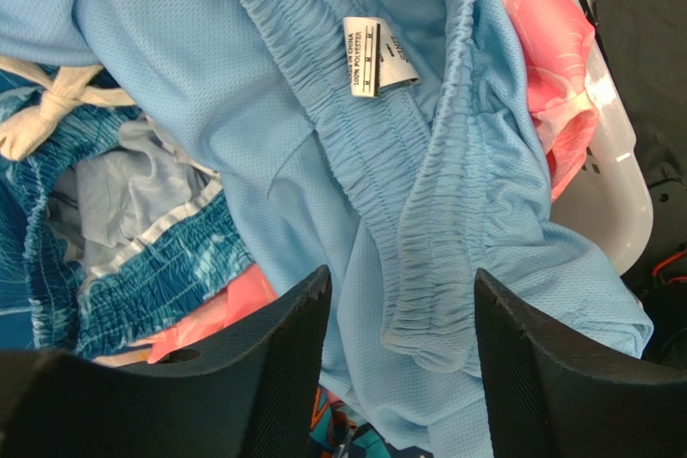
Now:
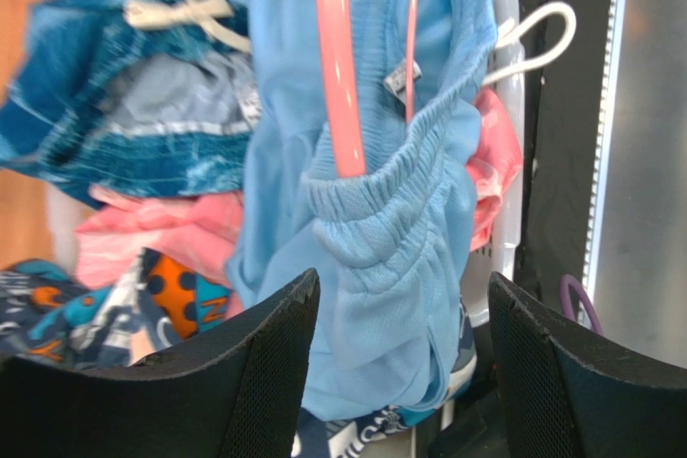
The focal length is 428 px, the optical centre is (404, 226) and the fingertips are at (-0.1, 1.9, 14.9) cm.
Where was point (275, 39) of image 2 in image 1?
[164, 85]
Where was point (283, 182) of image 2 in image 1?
[295, 232]
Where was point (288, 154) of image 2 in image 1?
[278, 202]
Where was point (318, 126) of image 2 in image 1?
[295, 144]
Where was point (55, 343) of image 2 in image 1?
out of view
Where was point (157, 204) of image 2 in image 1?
[191, 323]
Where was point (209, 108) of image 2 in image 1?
[163, 193]
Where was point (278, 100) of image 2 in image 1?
[223, 150]
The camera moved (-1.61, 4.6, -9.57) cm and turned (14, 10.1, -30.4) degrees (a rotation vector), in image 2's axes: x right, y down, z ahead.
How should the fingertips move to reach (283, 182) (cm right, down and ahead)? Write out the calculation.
Same point in image 1: (295, 232)
Lens distortion: small
Without the rotation = (295, 232) rotated by (-14, -10.1, 30.4) degrees = (195, 255)
Parallax in x = 195 - 283 = -88 px
Pixels from centre = 195 - 404 = -209 px
Depth = (focal length × move right - pixels from centre × move ahead) / parallax = (428 × (-1.61) - (-209) × (-9.57)) / (-88) = (-689.08 - 2000.13) / (-88) = -2689.21 / (-88) = 30.6 cm
Right of the camera = (x - centre x) × depth / focal length = (283 - 404) × 30.6 / 428 = -8.7 cm
Down from the camera = (y - centre y) × depth / focal length = (182 - 226) × 30.6 / 428 = -3.1 cm
Offset = (right, down, depth) - fingertips = (-8.7, -3.1, 30.6) - (-0.1, 1.9, 14.9) = (-8.6, -5.0, 15.7) cm
Between the fingers? no
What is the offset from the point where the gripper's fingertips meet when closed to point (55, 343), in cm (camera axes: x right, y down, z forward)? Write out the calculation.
Same point in image 1: out of view, so can't triangulate
Depth ≈ 27.7 cm
Right of the camera ≈ -23.0 cm
Down from the camera ≈ 7.7 cm
Offset = (right, down, depth) - fingertips = (-23.0, 7.7, 27.7) - (-0.1, 1.9, 14.9) = (-22.9, 5.8, 12.8) cm
Between the fingers? no
